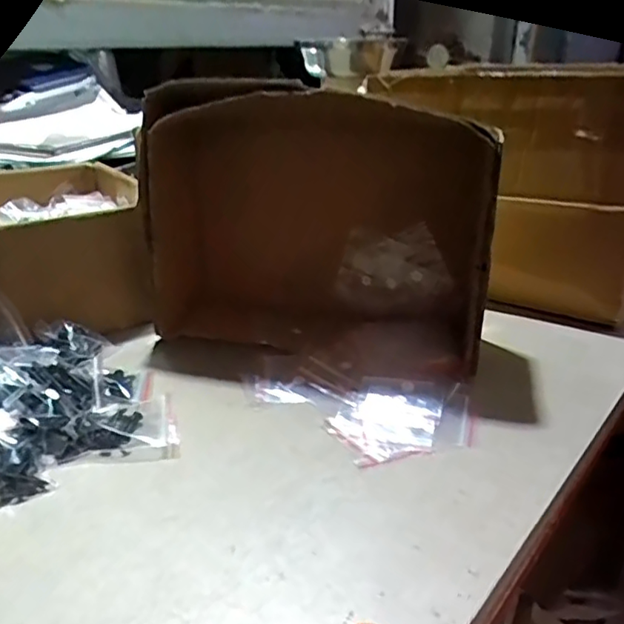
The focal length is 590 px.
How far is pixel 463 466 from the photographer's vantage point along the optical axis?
0.408m

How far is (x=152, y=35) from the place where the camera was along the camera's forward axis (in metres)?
1.362

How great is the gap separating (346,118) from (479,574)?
0.342 m

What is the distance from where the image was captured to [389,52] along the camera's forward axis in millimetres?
1235

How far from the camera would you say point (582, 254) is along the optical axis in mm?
691

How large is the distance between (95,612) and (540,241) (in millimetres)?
589

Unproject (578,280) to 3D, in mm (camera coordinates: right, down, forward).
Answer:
(338, -40, 743)

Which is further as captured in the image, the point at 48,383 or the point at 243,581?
the point at 48,383

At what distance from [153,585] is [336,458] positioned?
151 millimetres

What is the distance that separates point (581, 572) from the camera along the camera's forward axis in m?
1.176

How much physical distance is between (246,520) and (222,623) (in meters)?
0.072

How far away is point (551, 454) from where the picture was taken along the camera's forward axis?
1.389 feet

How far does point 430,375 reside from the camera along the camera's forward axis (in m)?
0.501

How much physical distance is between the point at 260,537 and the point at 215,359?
21.8 cm

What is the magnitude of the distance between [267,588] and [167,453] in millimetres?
137

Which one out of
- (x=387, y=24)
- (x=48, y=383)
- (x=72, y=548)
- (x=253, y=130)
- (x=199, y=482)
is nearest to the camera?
(x=72, y=548)

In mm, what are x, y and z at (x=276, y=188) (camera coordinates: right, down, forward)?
(-35, -123, 586)

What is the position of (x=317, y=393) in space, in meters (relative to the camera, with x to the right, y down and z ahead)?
(0.005, 0.069, 0.490)

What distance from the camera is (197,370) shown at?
0.529m

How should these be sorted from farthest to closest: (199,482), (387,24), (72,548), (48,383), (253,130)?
(387,24) > (253,130) > (48,383) > (199,482) > (72,548)

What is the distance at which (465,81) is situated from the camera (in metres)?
0.634

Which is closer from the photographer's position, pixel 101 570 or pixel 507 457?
pixel 101 570
